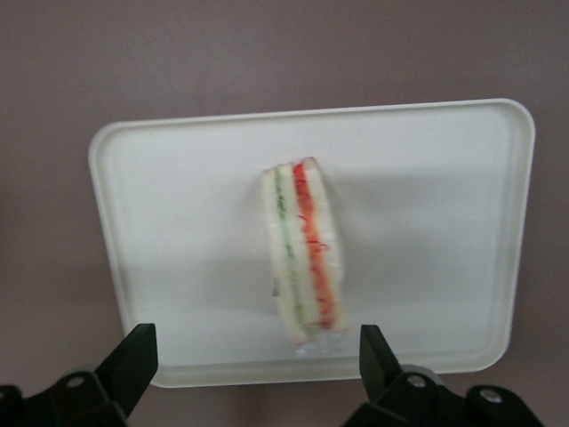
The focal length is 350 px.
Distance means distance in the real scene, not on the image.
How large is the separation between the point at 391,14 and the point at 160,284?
313mm

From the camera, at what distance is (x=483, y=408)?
0.295ft

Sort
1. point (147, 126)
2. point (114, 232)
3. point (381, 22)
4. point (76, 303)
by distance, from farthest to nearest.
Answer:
1. point (76, 303)
2. point (114, 232)
3. point (147, 126)
4. point (381, 22)

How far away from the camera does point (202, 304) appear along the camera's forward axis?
341mm

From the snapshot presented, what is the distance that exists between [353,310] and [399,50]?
0.783ft

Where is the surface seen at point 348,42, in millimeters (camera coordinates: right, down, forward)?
(50, -143, 279)

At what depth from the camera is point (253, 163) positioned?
0.304 metres

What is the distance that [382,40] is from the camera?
0.278 metres

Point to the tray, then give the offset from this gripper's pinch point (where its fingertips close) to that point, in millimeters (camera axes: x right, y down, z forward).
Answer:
[427, 178], offset (137, -88, 143)

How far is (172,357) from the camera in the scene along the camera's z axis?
1.173 feet

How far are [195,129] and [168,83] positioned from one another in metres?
0.043

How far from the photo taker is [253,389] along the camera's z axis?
368 millimetres

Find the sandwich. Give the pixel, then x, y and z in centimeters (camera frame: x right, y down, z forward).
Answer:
[302,252], at (1.1, 2.4, 24.1)

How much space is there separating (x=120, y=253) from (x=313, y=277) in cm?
19.7

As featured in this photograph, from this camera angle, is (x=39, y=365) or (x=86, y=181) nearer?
(x=86, y=181)

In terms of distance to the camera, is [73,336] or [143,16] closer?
[143,16]

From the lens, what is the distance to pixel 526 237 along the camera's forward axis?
0.321m

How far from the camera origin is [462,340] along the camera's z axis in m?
0.350

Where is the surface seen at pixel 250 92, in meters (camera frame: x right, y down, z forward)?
(-0.031, -0.105, 0.289)
